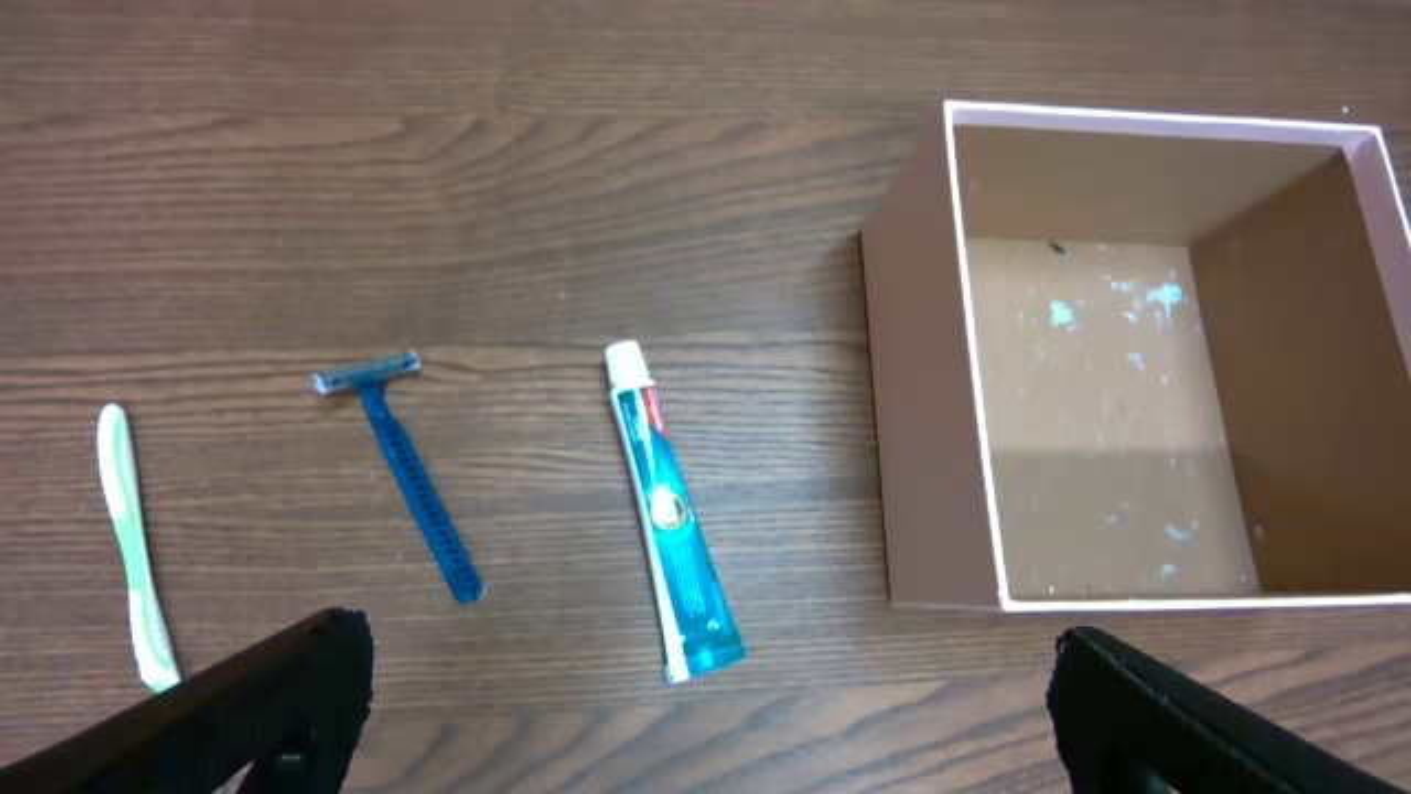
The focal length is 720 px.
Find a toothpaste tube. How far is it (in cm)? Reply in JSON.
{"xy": [702, 640], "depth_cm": 29.6}
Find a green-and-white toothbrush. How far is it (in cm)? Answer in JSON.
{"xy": [115, 422], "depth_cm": 29.6}
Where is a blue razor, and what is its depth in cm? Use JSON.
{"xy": [364, 376], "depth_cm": 30.3}
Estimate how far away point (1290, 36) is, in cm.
43.2
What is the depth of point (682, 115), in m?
0.371
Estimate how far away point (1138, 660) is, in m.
0.079
